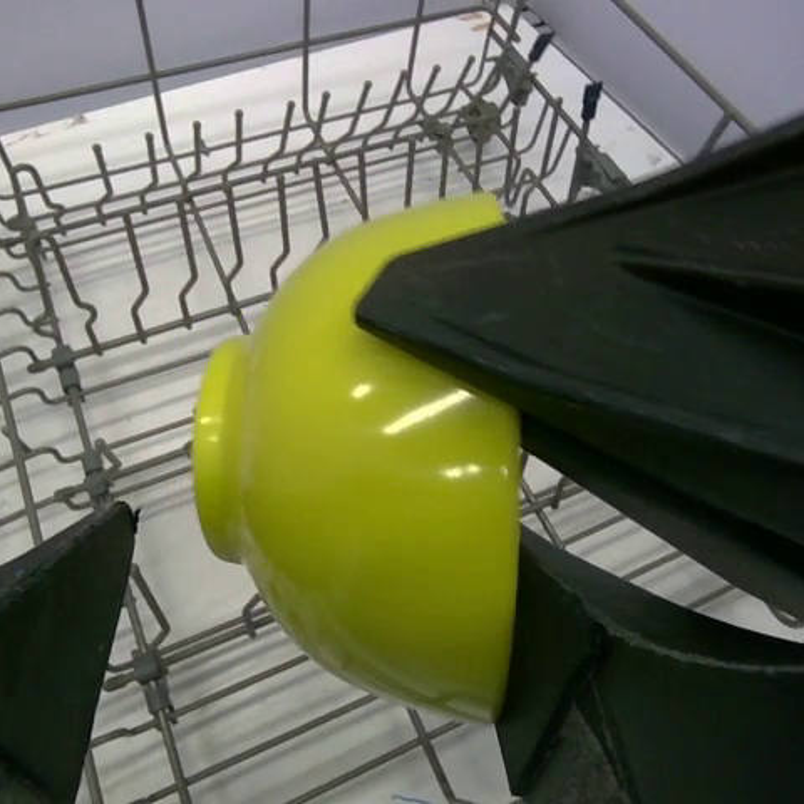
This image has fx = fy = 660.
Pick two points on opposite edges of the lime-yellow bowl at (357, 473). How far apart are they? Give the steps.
Actual size ≈ 8.1 cm
Opposite edges: (355, 228), (355, 684)
Size in pixels = 684 - 228 = 456 px
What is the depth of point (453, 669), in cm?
10.0
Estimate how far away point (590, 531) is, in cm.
36.2
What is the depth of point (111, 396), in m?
0.407
